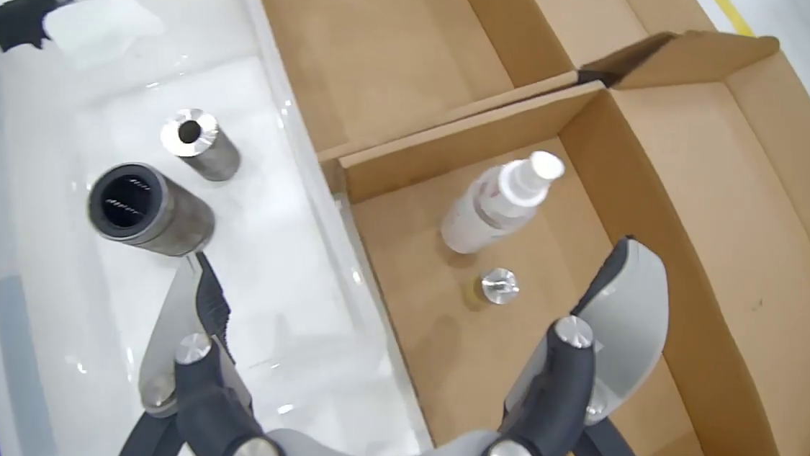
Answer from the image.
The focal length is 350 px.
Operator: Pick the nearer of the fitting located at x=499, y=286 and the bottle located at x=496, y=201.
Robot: the bottle
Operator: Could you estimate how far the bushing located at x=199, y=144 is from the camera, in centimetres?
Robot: 23.9 cm
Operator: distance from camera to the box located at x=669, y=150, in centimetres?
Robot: 25.5 cm
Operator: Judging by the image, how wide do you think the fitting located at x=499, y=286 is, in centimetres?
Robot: 2.8 cm
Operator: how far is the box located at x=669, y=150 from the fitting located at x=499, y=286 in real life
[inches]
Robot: 6.6 in
